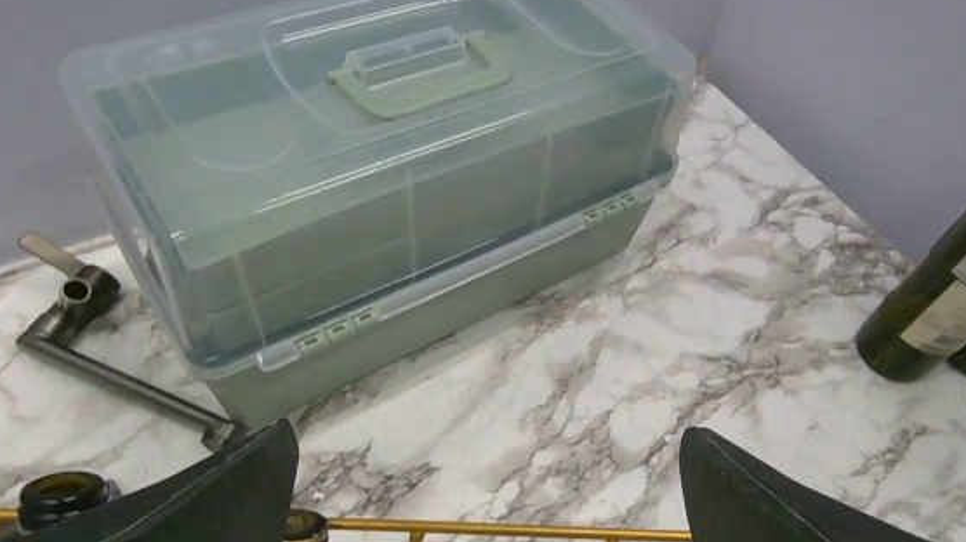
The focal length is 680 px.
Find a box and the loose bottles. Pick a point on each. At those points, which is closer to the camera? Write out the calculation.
Box: at (391, 158), depth ≈ 40.5 cm
Loose bottles: at (956, 289), depth ≈ 53.1 cm
Comparison: 40.5 < 53.1
Answer: box
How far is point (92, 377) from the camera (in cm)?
50.8
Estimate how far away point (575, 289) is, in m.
0.642
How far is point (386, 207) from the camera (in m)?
0.417
